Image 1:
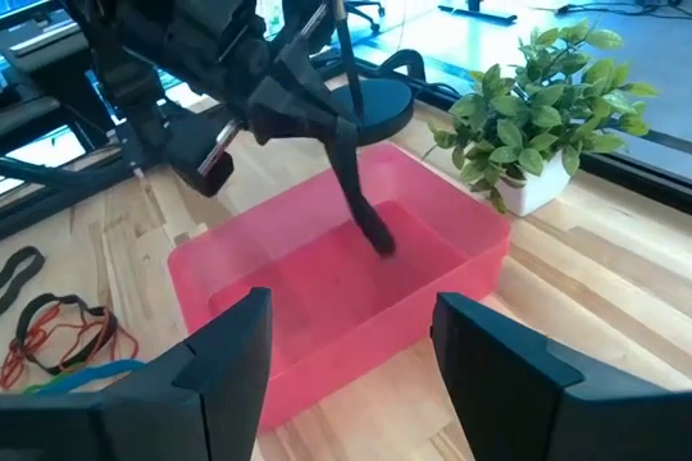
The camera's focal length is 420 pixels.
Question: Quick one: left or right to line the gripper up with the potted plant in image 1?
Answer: right

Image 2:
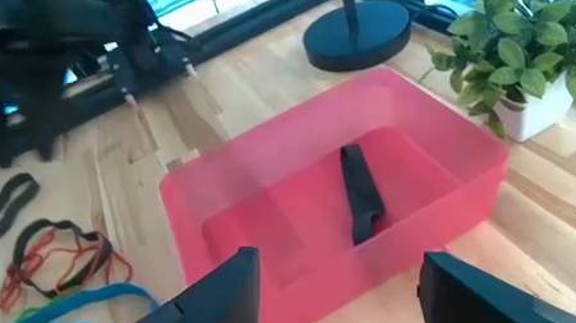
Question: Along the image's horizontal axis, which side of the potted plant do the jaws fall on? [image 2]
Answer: left

